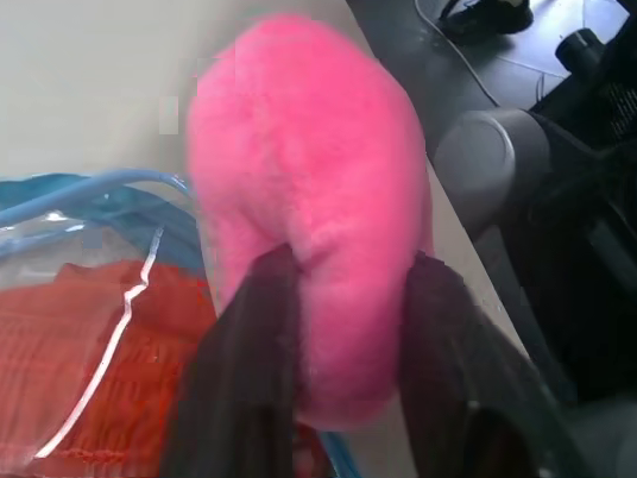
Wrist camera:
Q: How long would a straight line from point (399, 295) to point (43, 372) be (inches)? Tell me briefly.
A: Going straight from point (399, 295) to point (43, 372) covers 4.2 in.
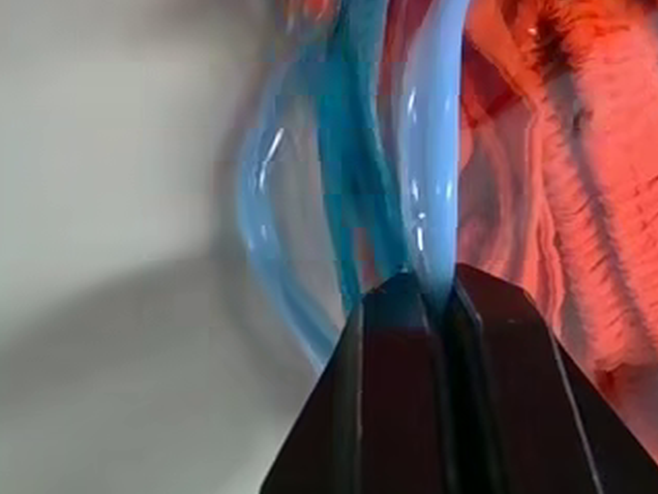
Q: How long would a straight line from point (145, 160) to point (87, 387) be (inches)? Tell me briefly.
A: Going straight from point (145, 160) to point (87, 387) covers 1.3 in.
